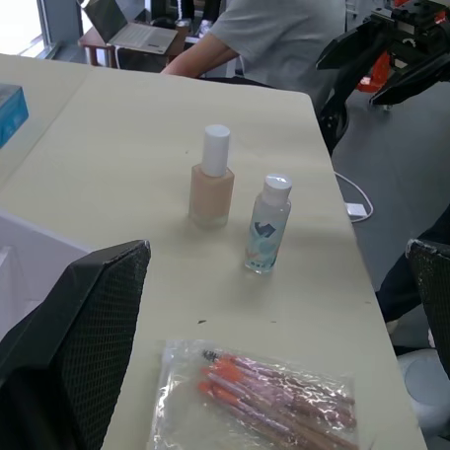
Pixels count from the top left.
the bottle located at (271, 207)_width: 3 centimetres.
